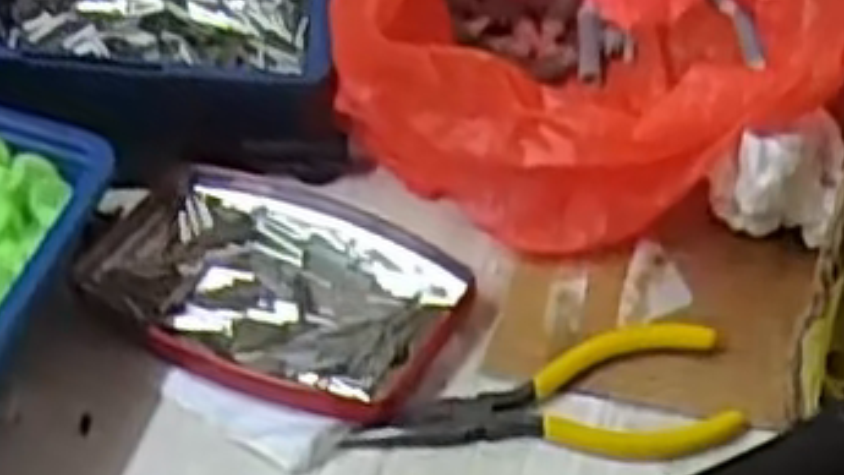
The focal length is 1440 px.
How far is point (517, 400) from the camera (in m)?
0.454
